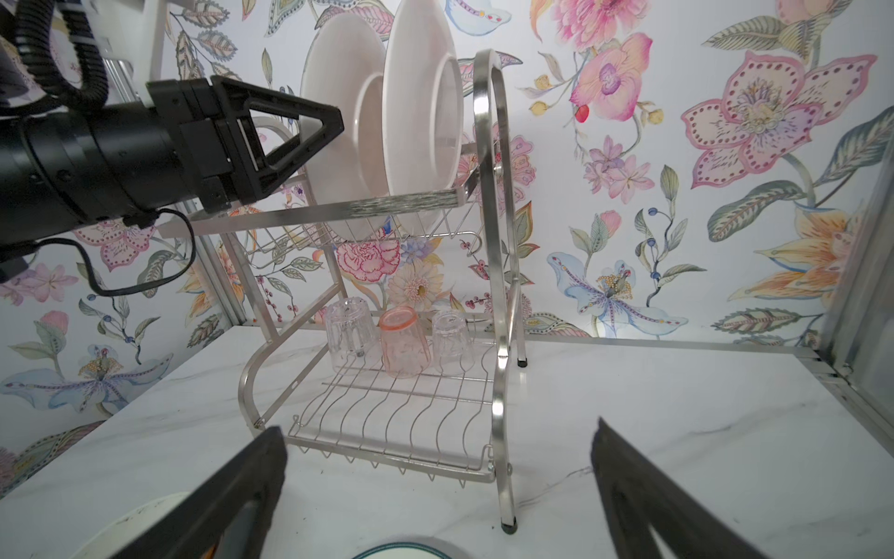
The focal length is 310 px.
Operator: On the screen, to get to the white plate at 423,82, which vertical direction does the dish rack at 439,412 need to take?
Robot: up
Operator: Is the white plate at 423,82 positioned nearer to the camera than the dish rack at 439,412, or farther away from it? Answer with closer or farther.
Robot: closer
